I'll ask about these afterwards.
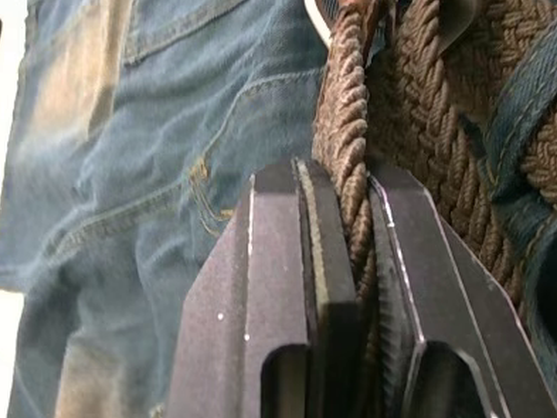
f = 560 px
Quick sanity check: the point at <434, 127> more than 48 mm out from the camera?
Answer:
yes
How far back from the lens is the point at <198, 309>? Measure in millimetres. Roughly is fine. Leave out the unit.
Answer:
64
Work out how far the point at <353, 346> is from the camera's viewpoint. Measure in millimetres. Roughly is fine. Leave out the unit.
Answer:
64
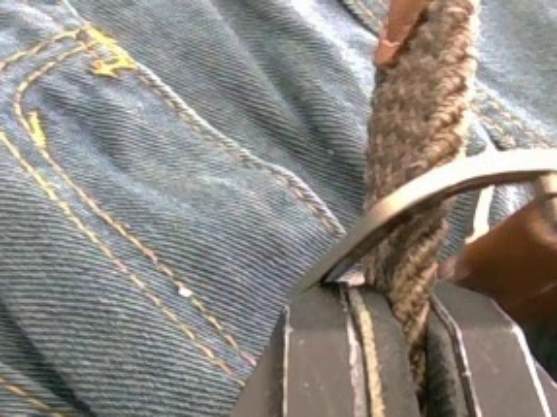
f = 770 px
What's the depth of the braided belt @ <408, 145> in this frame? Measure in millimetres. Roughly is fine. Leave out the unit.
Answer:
84
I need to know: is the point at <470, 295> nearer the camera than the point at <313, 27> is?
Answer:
yes
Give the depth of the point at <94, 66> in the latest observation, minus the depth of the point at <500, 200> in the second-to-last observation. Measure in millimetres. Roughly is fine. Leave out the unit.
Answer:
76
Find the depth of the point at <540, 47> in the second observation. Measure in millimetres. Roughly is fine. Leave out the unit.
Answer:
215
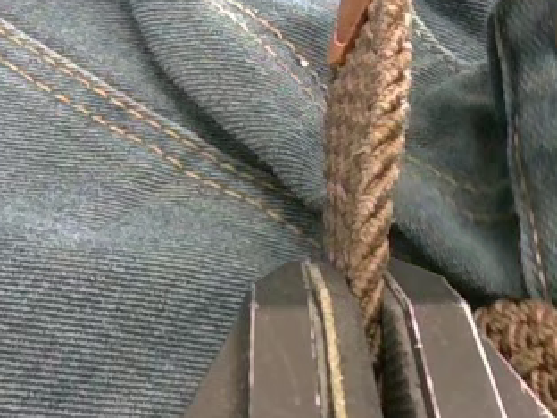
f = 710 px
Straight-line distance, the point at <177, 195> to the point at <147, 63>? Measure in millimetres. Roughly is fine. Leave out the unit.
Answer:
40
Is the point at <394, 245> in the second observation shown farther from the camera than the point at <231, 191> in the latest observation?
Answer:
no
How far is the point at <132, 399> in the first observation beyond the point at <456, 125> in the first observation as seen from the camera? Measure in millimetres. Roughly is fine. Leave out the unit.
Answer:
183
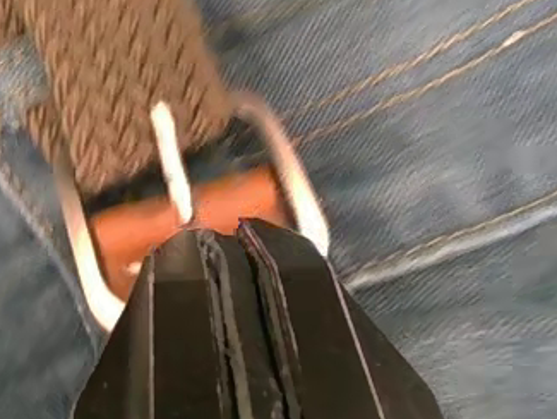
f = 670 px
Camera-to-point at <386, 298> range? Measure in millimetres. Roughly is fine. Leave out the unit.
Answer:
129
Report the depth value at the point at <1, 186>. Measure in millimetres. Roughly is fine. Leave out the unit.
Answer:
144
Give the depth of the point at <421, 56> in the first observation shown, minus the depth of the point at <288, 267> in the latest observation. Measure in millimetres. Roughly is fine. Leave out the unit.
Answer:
24
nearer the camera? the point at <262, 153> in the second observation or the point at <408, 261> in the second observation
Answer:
point at <408, 261> in the second observation
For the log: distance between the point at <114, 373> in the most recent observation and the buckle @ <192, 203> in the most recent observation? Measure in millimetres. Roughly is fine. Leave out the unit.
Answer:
52
